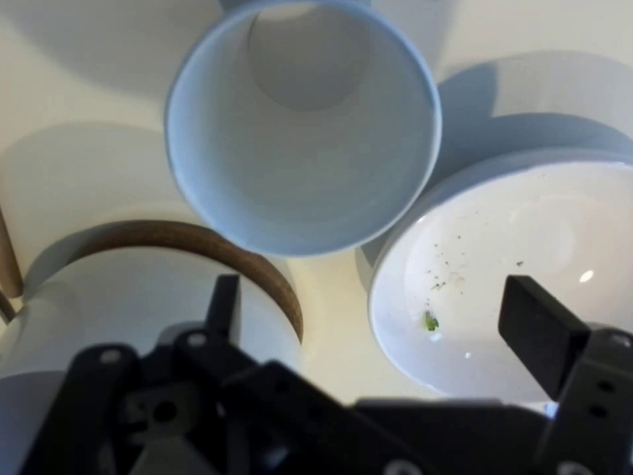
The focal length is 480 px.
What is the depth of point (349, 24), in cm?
24.0
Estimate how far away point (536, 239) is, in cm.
29.8
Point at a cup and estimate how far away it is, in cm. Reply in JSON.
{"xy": [302, 117], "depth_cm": 27.0}
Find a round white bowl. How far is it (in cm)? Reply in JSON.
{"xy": [569, 216], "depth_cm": 28.7}
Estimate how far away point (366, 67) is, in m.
0.251
